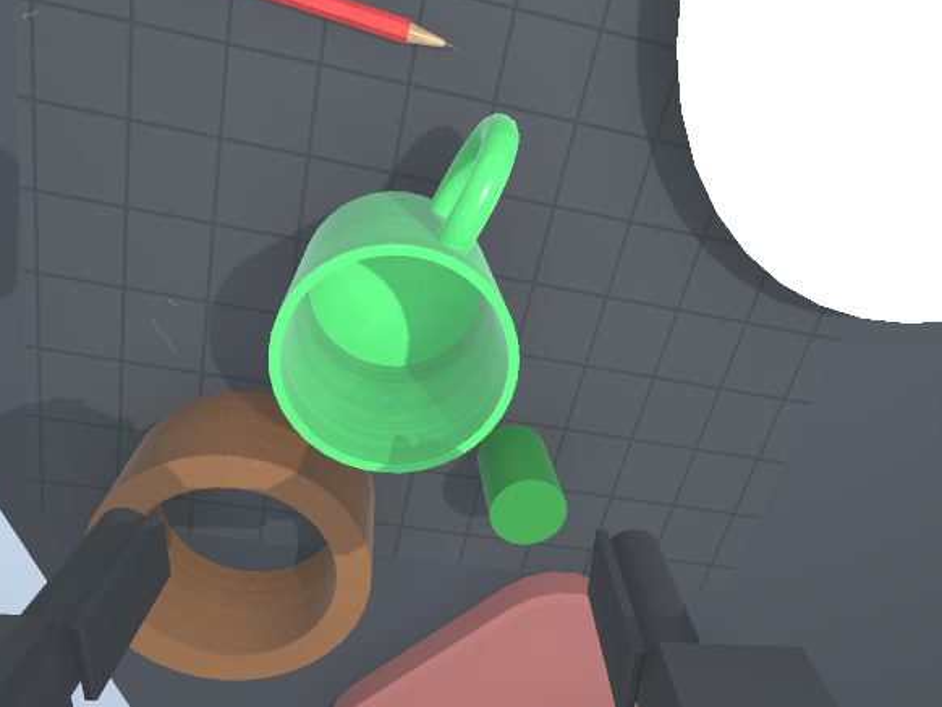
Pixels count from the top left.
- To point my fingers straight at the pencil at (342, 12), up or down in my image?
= up
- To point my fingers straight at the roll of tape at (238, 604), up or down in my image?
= down
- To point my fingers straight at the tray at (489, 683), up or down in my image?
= down
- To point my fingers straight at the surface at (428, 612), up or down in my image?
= down
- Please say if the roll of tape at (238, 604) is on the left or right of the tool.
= left
